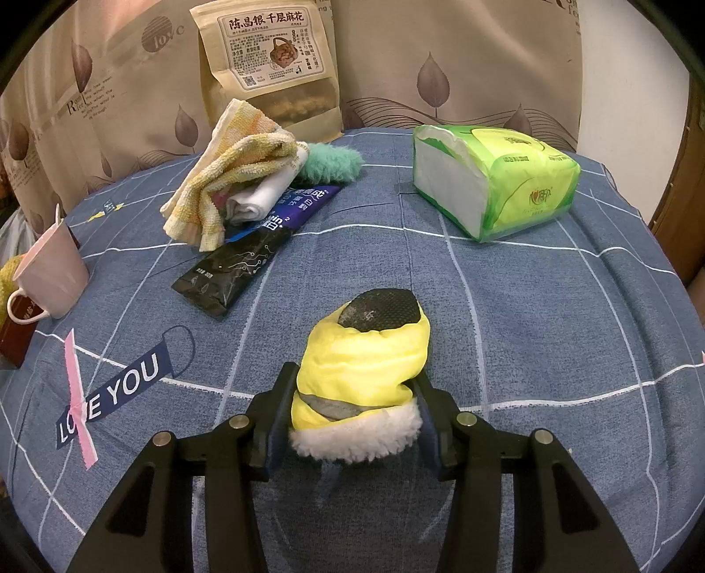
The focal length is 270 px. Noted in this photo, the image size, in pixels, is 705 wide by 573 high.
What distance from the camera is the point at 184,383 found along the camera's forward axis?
0.124 meters

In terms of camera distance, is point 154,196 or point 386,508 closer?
point 386,508

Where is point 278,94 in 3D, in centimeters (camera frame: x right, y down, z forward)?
(-8.4, -23.9, 24.3)

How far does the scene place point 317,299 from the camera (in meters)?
0.156

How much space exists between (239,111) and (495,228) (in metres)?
0.207

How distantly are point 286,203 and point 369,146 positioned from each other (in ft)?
0.573

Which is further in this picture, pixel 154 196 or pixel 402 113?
pixel 402 113

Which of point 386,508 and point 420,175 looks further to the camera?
point 420,175

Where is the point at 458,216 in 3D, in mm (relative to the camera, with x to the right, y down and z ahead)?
(79, -61, 182)

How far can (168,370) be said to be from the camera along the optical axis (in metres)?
0.130

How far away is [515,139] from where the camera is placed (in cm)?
16.1

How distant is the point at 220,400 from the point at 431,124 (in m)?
0.456

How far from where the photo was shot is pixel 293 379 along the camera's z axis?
10.0 centimetres

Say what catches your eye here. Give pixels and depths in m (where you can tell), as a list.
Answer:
- brown snack bag [269,66]
- blue checked cloth [529,331]: 0.129 m
- yellow fleece-lined mitten [366,353]: 0.097 m
- green tissue pack [494,181]: 0.139 m

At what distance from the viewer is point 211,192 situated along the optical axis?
16.2cm

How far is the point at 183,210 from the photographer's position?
152mm

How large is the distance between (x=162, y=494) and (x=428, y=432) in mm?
80

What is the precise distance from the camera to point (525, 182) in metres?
0.148
